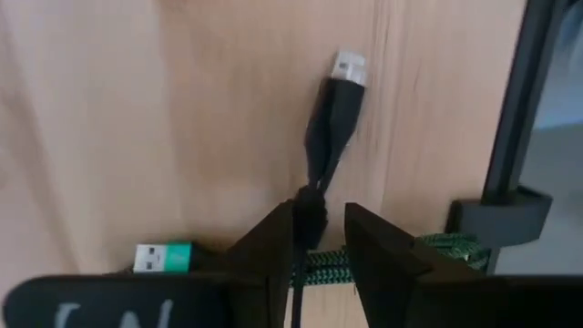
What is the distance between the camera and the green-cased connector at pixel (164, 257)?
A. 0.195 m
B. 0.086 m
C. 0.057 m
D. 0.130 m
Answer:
D
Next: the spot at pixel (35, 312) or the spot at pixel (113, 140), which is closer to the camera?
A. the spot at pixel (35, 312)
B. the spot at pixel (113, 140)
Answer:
A
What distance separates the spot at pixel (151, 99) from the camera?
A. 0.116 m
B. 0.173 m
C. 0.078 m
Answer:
A
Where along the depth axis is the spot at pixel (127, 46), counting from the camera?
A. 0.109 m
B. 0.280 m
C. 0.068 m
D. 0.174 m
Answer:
A
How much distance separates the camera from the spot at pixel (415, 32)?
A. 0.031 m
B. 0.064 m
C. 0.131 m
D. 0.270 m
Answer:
C
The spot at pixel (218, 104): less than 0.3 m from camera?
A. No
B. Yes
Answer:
B
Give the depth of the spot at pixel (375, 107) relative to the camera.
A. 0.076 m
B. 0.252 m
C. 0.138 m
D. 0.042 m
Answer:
C
